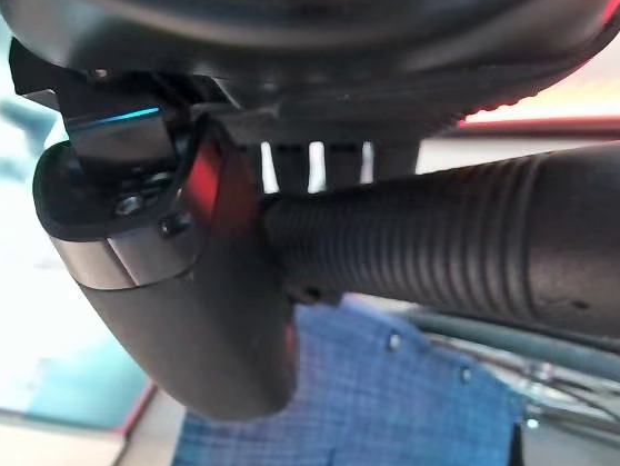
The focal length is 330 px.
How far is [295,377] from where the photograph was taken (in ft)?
0.30

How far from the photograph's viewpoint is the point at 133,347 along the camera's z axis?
0.07 meters

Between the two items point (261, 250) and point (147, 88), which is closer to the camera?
point (147, 88)

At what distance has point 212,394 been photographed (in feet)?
0.25

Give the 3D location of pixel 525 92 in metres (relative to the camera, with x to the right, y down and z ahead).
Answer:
(0.034, -0.022, 0.056)

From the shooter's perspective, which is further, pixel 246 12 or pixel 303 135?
pixel 303 135

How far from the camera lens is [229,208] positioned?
64mm

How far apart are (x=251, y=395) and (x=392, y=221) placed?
5.5 cm

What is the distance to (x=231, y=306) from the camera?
2.64 inches

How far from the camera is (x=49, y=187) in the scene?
2.34 inches

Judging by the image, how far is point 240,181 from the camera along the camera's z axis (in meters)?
0.07

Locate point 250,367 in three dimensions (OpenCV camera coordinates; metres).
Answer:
(-0.014, 0.032, 0.077)

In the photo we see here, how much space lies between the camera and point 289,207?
86mm

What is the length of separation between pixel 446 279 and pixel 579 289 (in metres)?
0.02

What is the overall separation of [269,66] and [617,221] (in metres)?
0.05

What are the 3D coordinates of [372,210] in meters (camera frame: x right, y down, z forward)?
(0.013, -0.005, 0.071)

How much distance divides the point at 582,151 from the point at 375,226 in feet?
0.12

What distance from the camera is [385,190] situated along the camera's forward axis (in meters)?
0.07

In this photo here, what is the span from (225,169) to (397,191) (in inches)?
1.38

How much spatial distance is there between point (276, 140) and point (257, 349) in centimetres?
4.8

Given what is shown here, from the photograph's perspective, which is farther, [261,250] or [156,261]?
[261,250]
